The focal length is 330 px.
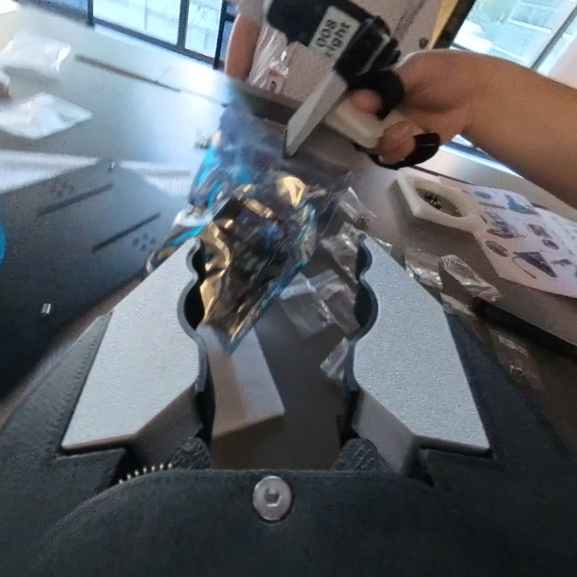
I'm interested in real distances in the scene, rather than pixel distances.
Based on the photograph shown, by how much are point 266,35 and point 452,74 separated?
0.66 m

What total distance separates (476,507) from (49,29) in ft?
2.52

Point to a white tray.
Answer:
(429, 203)

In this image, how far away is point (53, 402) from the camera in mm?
69

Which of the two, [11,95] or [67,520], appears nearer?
[67,520]

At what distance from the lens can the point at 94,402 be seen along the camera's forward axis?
69 millimetres

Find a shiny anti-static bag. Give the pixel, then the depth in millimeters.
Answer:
(251, 249), 164 millimeters

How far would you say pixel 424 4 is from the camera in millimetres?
703

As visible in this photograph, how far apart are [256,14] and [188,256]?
0.87 metres

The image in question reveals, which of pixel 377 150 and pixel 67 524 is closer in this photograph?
pixel 67 524

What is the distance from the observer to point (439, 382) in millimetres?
74

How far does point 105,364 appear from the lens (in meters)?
0.08

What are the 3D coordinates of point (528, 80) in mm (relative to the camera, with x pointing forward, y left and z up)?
(260, -194, 170)

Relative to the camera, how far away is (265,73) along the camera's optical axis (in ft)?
2.42

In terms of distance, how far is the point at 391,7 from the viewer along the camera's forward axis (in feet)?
2.26

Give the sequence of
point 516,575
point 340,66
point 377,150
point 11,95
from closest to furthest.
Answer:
point 516,575 → point 340,66 → point 377,150 → point 11,95

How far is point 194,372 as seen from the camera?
76mm

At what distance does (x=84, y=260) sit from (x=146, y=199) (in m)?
0.09

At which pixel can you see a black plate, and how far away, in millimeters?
(58, 258), 221 millimeters

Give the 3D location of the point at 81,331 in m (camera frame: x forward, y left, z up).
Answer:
(0.201, 0.126, -0.025)
